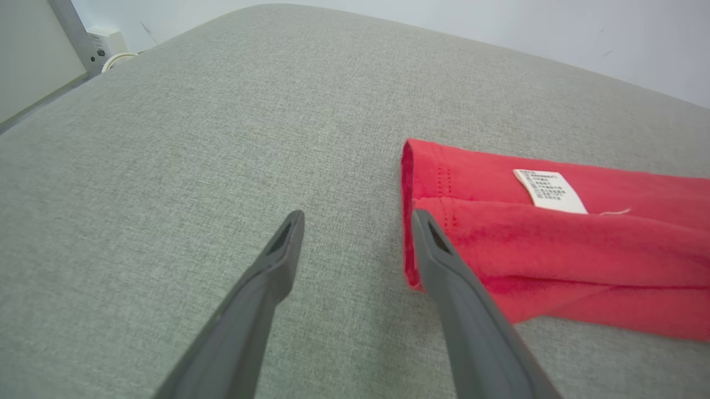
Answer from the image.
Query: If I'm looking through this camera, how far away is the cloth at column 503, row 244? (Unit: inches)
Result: Looks like 4.4 in.
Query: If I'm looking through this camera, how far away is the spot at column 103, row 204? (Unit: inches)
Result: Looks like 5.2 in.
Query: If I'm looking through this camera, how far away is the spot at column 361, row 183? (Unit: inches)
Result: Looks like 5.9 in.
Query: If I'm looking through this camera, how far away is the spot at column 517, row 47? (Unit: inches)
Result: Looks like 18.3 in.
